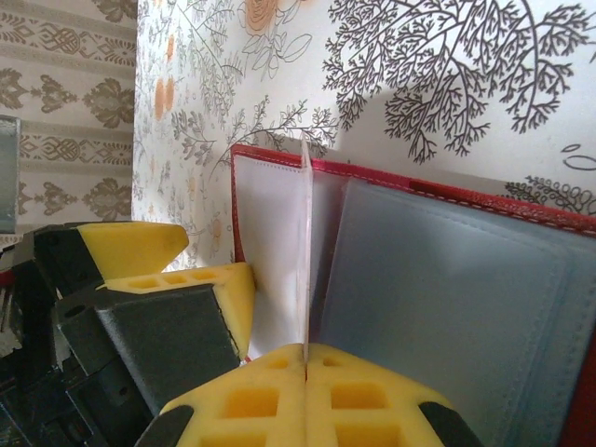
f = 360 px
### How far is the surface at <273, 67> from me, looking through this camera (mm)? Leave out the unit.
160

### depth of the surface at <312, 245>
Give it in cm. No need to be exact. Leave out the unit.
14

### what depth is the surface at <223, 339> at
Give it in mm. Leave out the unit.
135

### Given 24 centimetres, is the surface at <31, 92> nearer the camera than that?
Nope

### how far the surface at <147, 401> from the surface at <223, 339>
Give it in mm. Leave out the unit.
32

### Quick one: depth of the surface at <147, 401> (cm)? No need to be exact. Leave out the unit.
12

